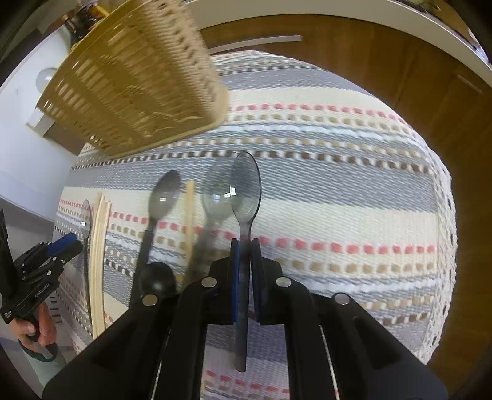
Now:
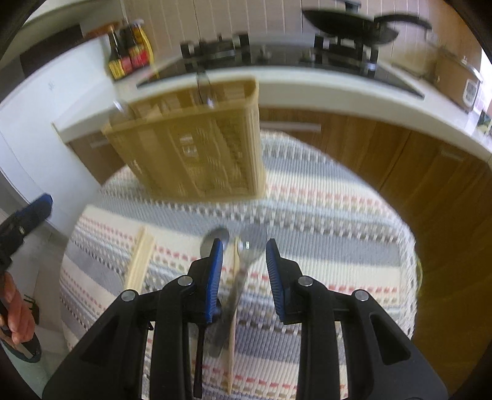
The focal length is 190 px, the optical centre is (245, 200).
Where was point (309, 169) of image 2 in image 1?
[288, 80]
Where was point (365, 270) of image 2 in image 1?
[387, 216]
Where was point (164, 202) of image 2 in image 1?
[118, 159]
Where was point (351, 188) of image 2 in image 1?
[353, 98]
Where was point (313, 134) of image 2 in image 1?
[293, 47]
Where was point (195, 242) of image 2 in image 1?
[145, 196]
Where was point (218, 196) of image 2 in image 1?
[168, 136]
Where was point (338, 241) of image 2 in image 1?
[341, 171]
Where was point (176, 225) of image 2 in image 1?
[128, 182]
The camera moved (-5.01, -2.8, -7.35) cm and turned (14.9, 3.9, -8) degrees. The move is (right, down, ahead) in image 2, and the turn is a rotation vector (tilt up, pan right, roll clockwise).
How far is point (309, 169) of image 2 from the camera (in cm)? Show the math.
Same point in image 1: (288, 80)
Lens distortion: too large to triangulate
Depth by eye ≈ 28.0 cm
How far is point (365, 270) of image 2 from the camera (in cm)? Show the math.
Same point in image 1: (387, 216)
Lens distortion: too large to triangulate
Depth by eye ≈ 18.6 cm
